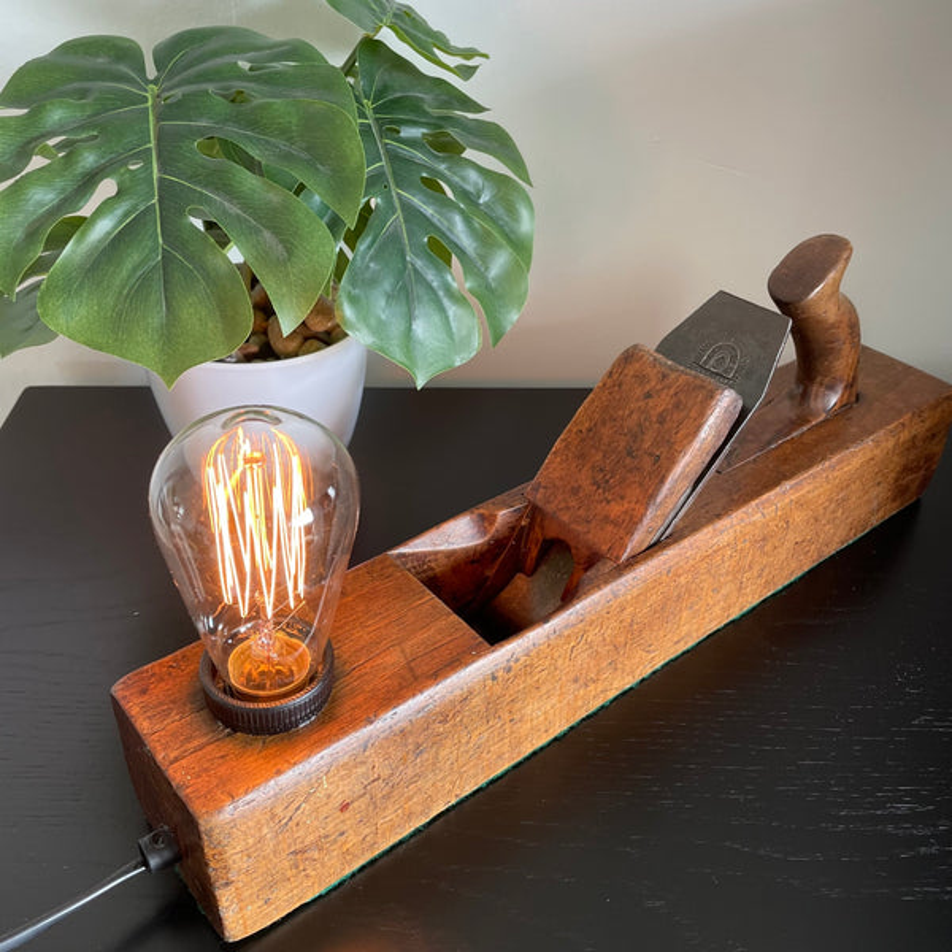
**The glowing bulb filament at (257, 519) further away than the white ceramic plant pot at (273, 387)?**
No

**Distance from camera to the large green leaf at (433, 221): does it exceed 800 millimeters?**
No

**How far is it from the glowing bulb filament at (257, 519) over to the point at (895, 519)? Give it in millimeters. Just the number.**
306

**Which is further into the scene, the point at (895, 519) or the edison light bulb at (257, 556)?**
point at (895, 519)

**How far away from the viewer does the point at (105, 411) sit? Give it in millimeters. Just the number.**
719

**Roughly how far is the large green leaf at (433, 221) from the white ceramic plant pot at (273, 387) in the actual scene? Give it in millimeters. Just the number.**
93

